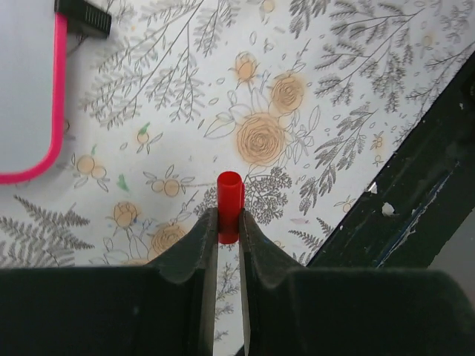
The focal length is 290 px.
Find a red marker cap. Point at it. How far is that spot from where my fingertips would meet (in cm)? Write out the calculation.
Where the fingertips would meet: pixel (228, 215), depth ≈ 14.9 cm
Red marker cap: pixel (229, 195), depth ≈ 12.9 cm
Forward = object depth − fingertip depth = 12.9 − 14.9 = -2.0 cm
Right of the fingertips ≈ 0.1 cm
Down from the fingertips ≈ -1.1 cm
Total distance = √(forward² + right² + down²) = √((-2.0)² + 0.1² + (-1.1)²) = 2.3 cm
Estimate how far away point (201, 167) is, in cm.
22.0
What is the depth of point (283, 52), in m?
0.219
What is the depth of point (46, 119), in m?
0.164
